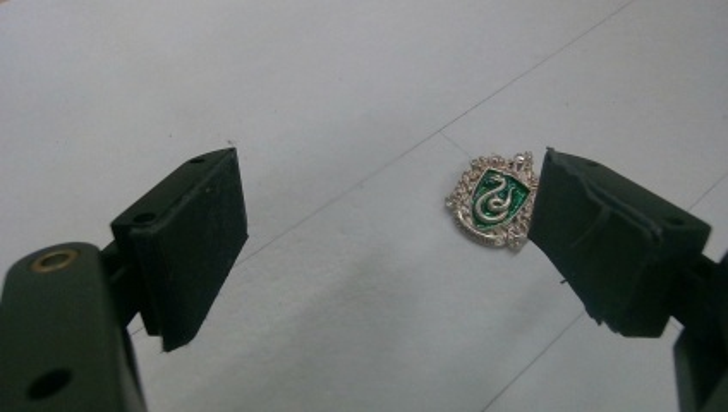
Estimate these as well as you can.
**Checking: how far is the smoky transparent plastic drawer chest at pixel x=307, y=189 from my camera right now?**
I can't spot any smoky transparent plastic drawer chest.

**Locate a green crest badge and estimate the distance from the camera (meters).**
x=491, y=199, 0.143 m

